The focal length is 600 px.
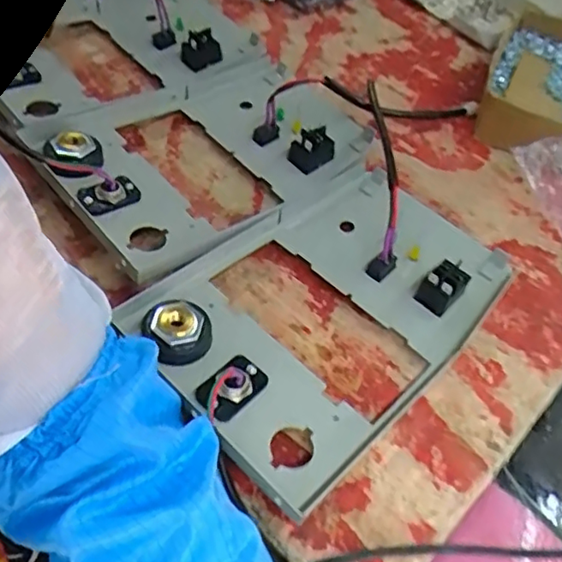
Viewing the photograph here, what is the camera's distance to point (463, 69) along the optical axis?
1.895 feet

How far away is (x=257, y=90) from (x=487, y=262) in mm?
237

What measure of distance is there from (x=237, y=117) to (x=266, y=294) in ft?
0.552

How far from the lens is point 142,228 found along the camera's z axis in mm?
383

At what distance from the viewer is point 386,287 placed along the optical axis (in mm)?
398

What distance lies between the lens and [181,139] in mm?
472

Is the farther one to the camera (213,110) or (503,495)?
(213,110)

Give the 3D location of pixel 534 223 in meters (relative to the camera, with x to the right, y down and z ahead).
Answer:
(0.193, -0.044, 0.455)

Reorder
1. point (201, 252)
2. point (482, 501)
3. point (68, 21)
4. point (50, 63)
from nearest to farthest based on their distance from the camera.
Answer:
1. point (482, 501)
2. point (201, 252)
3. point (50, 63)
4. point (68, 21)

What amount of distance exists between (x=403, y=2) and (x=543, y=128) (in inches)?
8.95

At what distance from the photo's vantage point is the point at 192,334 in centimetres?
32.2

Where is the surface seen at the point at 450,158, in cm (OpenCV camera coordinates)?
(14.0, -10.1, 49.3)

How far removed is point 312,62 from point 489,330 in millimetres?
290

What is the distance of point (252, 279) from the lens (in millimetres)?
393

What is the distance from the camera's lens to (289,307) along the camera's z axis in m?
0.382

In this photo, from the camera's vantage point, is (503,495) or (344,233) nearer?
(503,495)

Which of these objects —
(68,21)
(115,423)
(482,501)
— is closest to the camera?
(115,423)

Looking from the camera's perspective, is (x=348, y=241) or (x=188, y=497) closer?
(x=188, y=497)

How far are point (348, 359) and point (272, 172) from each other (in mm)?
158

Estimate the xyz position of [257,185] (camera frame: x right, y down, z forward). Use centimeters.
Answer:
(-1.7, -7.1, 44.3)

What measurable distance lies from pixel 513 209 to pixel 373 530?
277 millimetres

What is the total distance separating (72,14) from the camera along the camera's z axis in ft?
1.758

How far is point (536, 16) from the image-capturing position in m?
0.576
